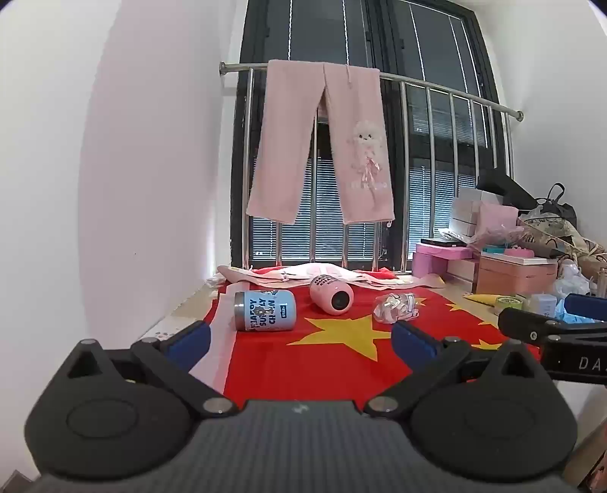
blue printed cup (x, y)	<264, 310>
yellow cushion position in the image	yellow cushion not visible
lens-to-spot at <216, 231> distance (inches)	43.1
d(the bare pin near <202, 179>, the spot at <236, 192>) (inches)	no bare pin visible
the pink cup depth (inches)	24.0
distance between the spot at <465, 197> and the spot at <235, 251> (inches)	38.5
